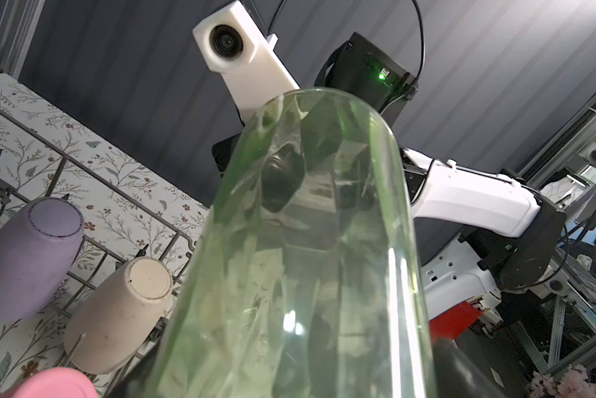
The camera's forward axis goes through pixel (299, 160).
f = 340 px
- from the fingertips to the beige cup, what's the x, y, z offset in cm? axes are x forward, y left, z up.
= (23.4, 17.8, -8.9)
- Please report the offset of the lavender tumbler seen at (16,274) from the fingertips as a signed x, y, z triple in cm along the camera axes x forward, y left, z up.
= (22.3, 26.7, -4.7)
